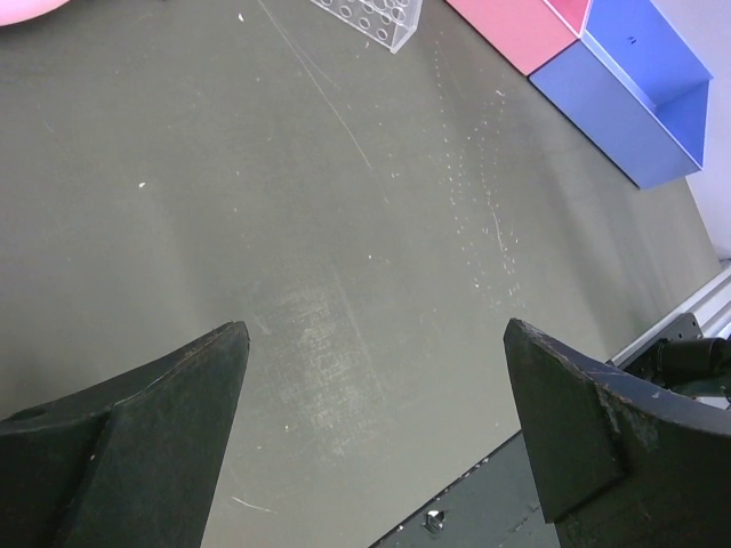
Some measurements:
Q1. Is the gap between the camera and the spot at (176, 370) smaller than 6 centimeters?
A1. No

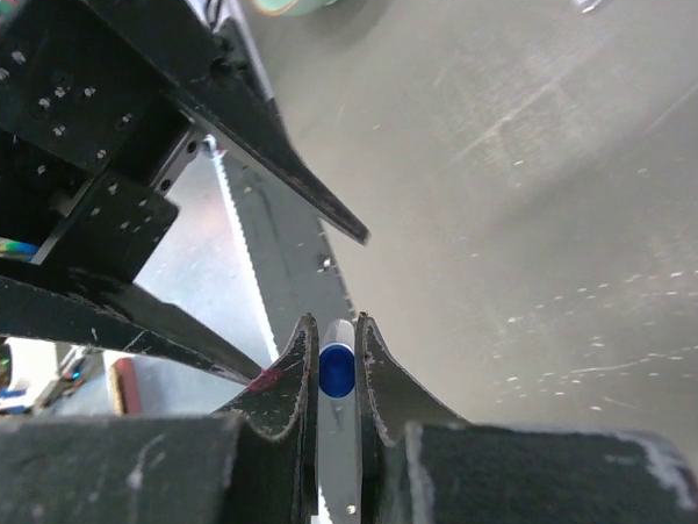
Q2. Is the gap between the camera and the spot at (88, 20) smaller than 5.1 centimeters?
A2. No

